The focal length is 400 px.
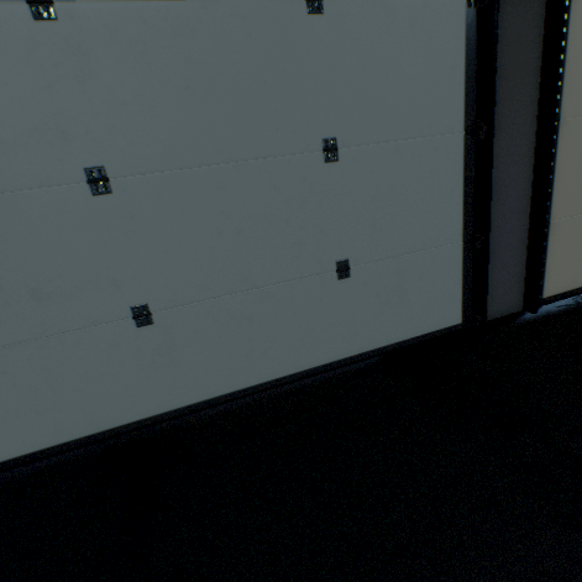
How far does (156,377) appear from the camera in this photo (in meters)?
1.73

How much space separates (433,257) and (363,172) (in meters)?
0.58

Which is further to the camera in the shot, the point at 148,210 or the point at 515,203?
the point at 515,203

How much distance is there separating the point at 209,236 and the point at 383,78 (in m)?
0.98

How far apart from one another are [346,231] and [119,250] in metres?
0.95

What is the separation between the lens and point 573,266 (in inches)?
91.3

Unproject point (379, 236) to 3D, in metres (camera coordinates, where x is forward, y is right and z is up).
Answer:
(1.88, 0.43, 0.25)

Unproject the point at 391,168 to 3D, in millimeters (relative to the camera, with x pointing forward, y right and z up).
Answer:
(1819, 462, 547)

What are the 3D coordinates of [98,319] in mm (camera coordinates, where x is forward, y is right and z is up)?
(1613, -748, -120)

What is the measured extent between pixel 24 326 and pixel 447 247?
190cm

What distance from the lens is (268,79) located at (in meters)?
1.59

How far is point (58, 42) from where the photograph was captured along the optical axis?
1.39m

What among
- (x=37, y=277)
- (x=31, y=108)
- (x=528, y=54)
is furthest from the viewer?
(x=528, y=54)

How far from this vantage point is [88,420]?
169 cm

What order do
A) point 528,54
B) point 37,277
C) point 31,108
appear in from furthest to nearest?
point 528,54 → point 37,277 → point 31,108

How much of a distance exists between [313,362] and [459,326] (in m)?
0.89

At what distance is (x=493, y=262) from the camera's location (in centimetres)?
216

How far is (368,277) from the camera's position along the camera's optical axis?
6.30ft

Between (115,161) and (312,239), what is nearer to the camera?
(115,161)

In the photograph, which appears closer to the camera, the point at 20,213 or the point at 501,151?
the point at 20,213

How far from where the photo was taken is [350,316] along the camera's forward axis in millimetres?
1944

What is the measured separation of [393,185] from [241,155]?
70 cm

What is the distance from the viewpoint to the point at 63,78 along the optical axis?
141 cm
